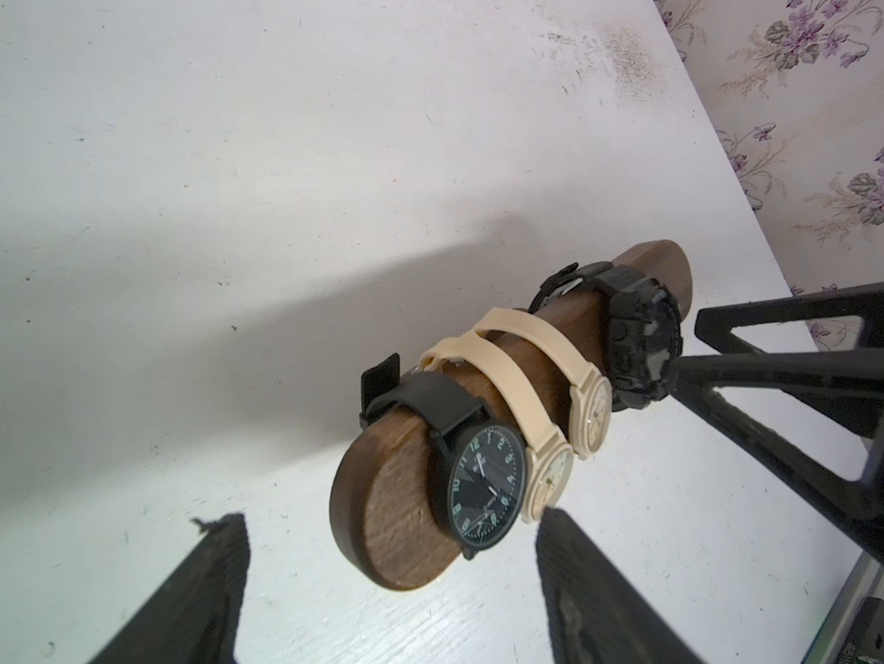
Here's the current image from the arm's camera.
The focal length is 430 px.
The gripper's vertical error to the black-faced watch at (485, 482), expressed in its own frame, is 3.4 centimeters down.
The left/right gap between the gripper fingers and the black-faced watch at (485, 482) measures 3.0 centimeters to the right.
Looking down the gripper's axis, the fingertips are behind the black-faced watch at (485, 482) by 4.2 centimeters.
